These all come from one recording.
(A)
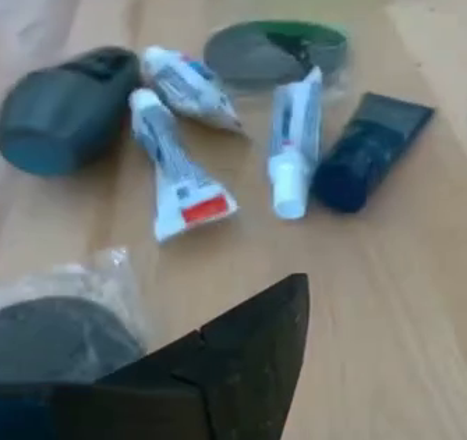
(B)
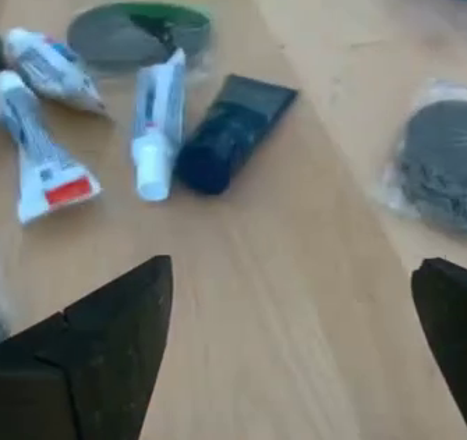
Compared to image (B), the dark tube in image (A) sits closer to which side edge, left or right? right
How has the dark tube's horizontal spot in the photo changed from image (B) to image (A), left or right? right
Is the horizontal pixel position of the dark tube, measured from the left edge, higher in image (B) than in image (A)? no
